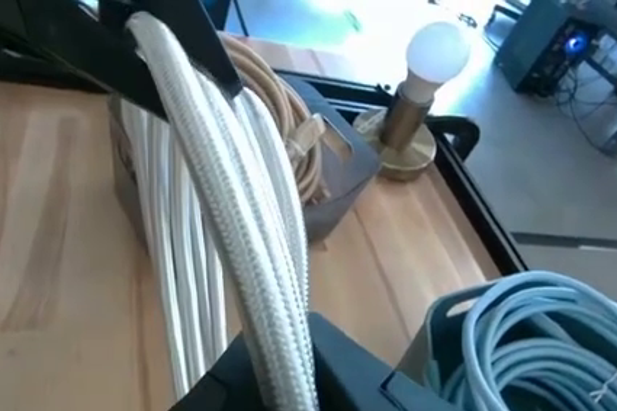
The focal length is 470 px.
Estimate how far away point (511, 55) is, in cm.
315.1
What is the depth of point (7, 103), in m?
0.44
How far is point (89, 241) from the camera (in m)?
0.37
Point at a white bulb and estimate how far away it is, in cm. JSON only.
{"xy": [437, 48], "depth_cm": 43.4}
